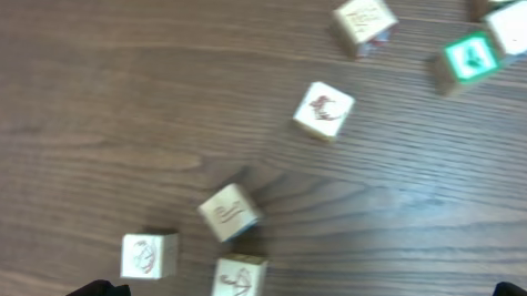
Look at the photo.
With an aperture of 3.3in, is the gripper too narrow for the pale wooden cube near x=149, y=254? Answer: no
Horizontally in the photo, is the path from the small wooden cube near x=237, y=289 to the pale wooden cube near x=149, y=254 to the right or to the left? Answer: left
